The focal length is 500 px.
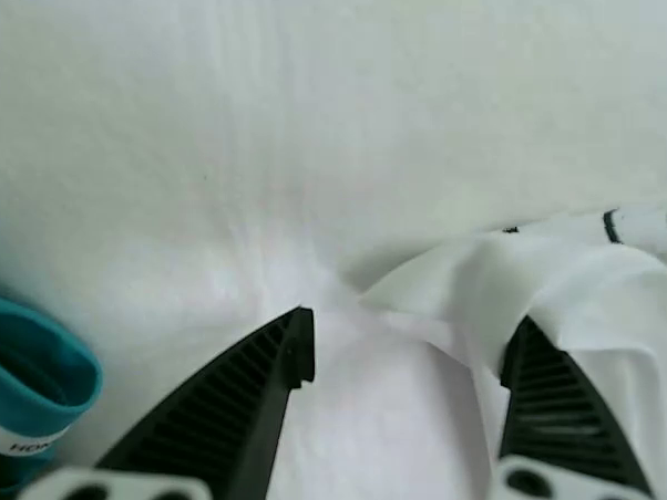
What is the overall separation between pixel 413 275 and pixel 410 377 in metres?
0.035

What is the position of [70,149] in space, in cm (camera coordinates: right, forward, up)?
(-6.7, 12.8, 2.6)

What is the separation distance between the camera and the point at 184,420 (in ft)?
0.294

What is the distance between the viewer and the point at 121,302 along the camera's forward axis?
0.147m

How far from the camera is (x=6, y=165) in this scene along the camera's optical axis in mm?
130

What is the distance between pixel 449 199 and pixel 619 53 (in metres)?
0.054

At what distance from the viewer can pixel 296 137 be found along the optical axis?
130mm

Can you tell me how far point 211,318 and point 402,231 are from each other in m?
0.062

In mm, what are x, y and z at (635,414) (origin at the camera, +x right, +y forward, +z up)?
(93, 158, -51)

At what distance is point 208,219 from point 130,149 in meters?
0.027

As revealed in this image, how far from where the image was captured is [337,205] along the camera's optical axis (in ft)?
0.454

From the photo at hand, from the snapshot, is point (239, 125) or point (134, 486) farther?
point (239, 125)

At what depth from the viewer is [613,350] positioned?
15.0cm

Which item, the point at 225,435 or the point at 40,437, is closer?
the point at 225,435

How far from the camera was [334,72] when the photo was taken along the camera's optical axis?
123 mm

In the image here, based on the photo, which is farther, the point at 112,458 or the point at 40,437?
the point at 40,437

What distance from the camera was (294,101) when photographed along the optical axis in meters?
0.126

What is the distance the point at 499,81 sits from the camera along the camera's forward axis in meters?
0.127

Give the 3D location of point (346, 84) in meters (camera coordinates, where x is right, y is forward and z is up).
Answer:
(0.003, 0.125, 0.041)

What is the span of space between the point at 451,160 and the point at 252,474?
9.1cm

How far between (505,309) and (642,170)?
0.055 meters
